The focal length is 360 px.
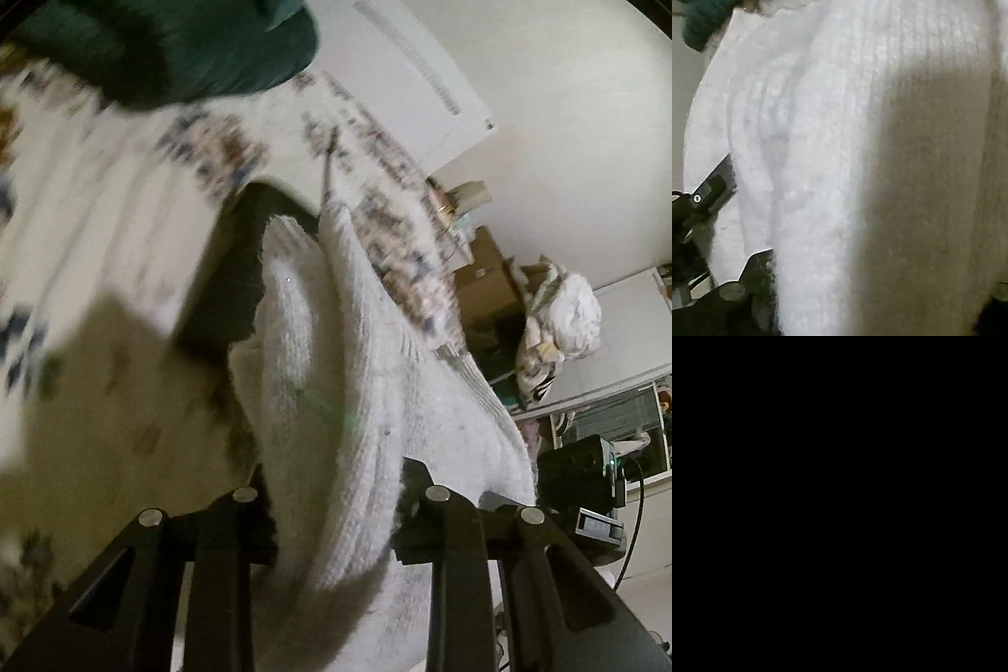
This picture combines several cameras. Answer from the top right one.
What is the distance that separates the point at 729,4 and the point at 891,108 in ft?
2.72

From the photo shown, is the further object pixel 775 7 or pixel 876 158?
pixel 775 7

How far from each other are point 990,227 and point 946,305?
0.02 meters

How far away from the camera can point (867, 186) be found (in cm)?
7.1

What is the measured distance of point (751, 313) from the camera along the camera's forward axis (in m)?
0.09

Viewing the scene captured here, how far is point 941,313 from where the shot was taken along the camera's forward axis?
0.07m

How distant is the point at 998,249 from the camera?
8.4 centimetres

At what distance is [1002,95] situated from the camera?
86 millimetres

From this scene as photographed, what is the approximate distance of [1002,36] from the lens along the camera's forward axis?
0.09 metres

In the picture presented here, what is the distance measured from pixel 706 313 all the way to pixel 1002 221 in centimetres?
7.7

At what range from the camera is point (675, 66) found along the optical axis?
1290mm

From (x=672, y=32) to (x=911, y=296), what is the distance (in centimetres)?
149.3

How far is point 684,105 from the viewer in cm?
132.2

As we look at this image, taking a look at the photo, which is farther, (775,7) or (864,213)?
(775,7)

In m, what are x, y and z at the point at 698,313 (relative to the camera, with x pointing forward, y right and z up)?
(0.079, -0.035, -0.036)

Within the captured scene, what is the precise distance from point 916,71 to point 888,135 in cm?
1.4

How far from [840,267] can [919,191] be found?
2.2cm

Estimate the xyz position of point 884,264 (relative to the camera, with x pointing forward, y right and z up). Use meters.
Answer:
(0.070, 0.009, -0.019)

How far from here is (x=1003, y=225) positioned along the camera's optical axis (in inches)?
3.36

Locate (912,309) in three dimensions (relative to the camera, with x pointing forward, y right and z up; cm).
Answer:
(7.1, 1.4, -3.0)
